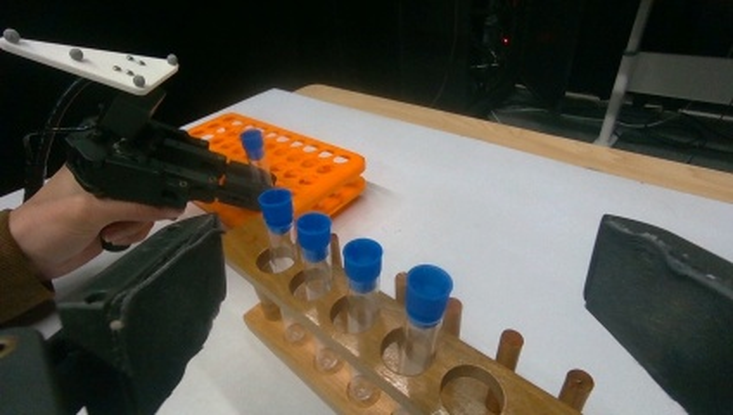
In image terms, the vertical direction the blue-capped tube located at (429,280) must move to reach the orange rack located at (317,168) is up.
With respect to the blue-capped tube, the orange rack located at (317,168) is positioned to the left in the frame.
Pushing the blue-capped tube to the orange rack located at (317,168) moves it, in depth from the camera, farther
